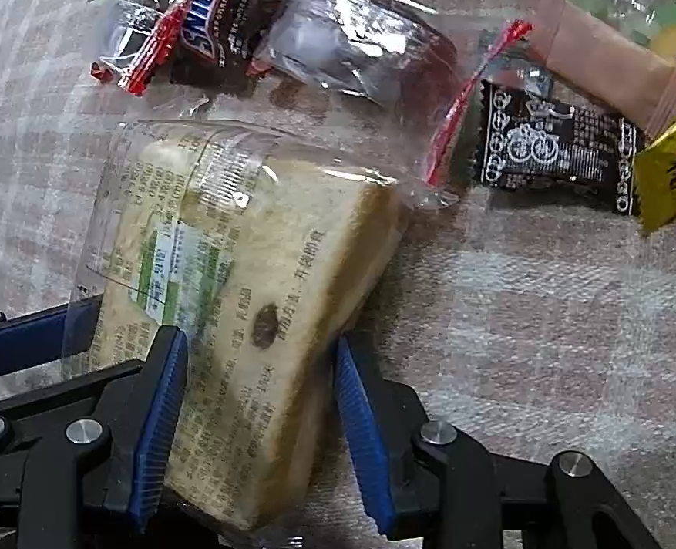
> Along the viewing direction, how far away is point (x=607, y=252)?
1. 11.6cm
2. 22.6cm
1
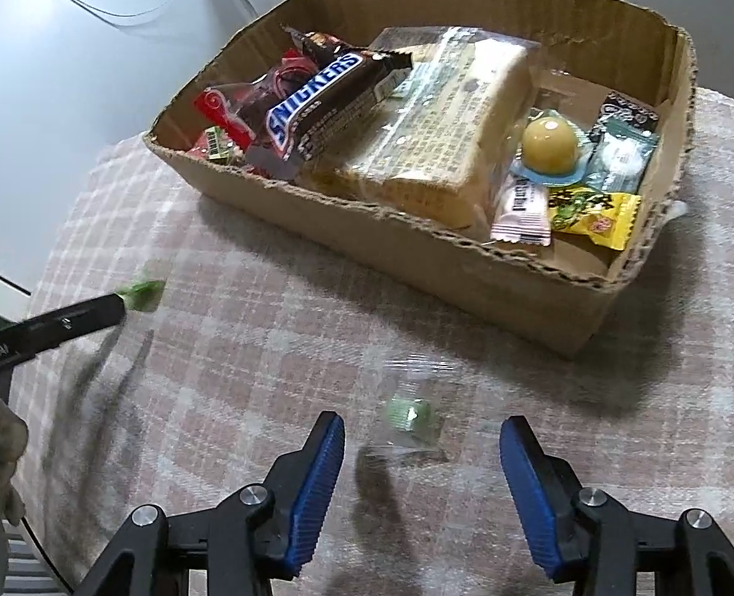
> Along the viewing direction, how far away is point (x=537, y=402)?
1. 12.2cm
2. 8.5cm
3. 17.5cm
1
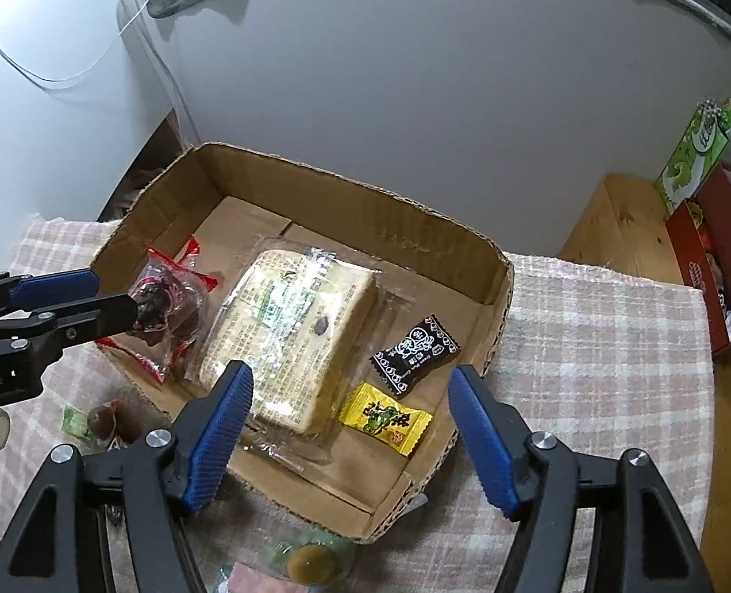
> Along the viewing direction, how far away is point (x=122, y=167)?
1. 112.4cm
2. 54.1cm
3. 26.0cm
2
